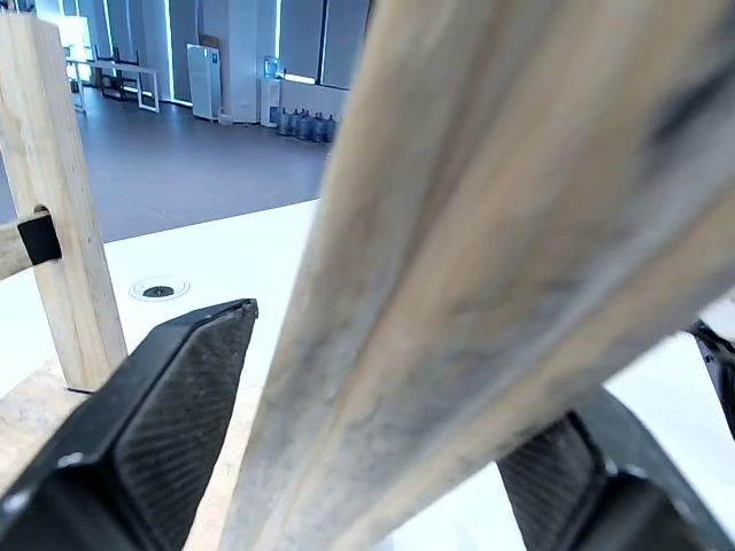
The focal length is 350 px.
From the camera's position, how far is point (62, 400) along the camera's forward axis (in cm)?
23.0

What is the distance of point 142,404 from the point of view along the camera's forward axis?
0.055 metres

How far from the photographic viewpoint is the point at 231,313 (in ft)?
0.273

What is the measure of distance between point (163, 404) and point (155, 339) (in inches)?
0.60

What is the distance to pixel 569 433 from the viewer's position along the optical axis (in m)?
0.061

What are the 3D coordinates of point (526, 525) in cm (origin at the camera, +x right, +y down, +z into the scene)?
(3.1, 4.4, 6.7)

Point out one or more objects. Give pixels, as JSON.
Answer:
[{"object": "wooden leg", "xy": [461, 230]}]

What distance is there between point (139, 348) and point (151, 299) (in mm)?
358

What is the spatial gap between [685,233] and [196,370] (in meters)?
0.114

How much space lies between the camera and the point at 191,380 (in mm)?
65

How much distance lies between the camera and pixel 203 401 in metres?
0.069

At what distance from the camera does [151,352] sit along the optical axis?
2.52 inches

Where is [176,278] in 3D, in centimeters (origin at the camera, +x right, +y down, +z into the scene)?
(-22.5, -1.8, 41.1)

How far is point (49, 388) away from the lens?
0.774 feet

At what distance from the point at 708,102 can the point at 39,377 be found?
361 millimetres
